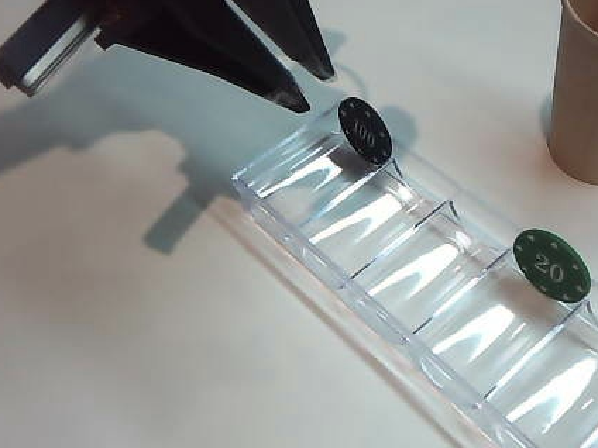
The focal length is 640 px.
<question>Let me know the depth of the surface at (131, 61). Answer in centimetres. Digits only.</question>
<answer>43.3</answer>
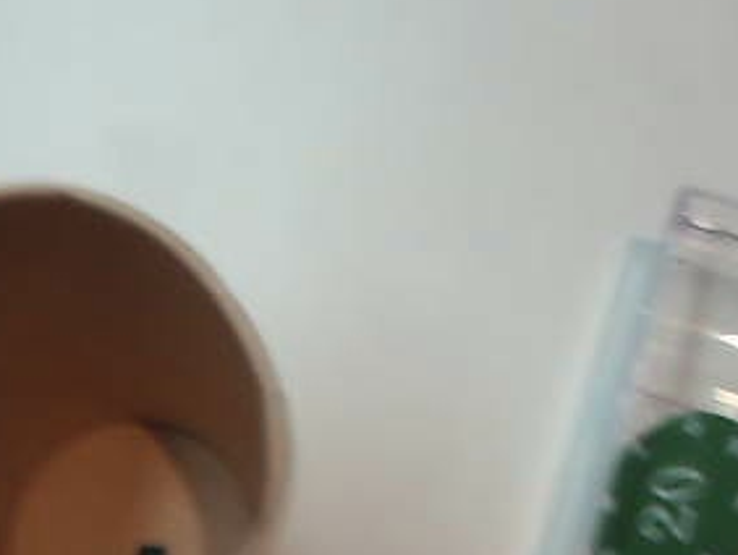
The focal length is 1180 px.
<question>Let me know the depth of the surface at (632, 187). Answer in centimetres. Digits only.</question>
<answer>27.9</answer>
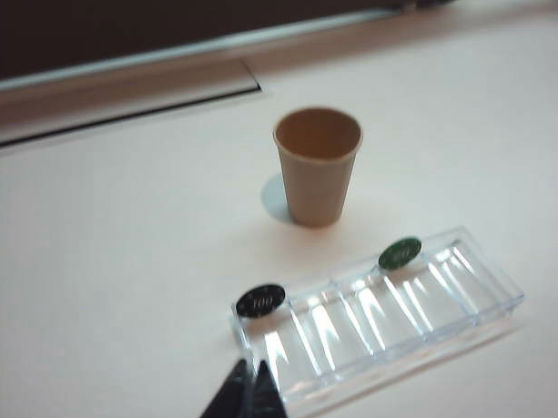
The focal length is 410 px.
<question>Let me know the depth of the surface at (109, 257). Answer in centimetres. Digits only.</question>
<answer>36.9</answer>
